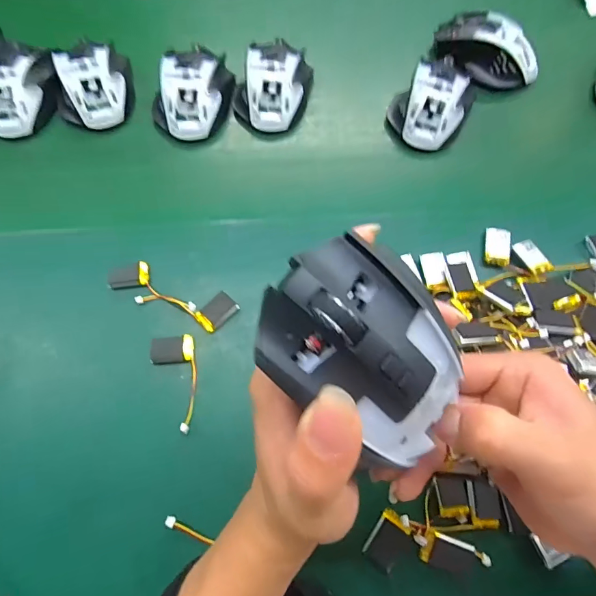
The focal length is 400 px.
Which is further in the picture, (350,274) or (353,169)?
(353,169)

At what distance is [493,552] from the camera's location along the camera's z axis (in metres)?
0.264

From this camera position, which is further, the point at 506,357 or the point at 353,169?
the point at 353,169

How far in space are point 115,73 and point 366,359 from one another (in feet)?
1.382

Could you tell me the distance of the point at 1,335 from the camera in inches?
12.64

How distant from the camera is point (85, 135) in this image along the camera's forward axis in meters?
0.410

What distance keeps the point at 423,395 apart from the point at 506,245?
0.833 ft

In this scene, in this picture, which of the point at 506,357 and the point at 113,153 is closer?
the point at 506,357

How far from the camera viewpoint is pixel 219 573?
195 millimetres

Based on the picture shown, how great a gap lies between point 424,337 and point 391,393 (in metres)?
0.025

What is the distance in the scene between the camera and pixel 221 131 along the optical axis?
41.1cm

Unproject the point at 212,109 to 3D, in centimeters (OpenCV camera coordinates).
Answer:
(-8.5, -18.8, 39.6)

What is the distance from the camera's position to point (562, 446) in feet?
0.536

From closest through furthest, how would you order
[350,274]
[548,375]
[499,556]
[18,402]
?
[350,274] → [548,375] → [499,556] → [18,402]

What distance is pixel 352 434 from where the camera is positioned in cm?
12.4

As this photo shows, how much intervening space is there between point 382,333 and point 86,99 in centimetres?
41.2

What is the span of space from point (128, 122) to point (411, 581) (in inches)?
18.65

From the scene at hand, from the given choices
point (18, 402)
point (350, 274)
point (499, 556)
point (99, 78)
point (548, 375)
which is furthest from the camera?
point (99, 78)

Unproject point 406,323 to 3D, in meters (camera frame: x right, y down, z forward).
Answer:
(0.039, 0.009, 0.143)

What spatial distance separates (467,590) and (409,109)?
0.402m

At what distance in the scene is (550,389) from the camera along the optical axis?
184 mm

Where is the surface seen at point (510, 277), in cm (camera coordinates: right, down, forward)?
(17.9, -1.8, 33.6)

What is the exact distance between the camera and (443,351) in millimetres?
152
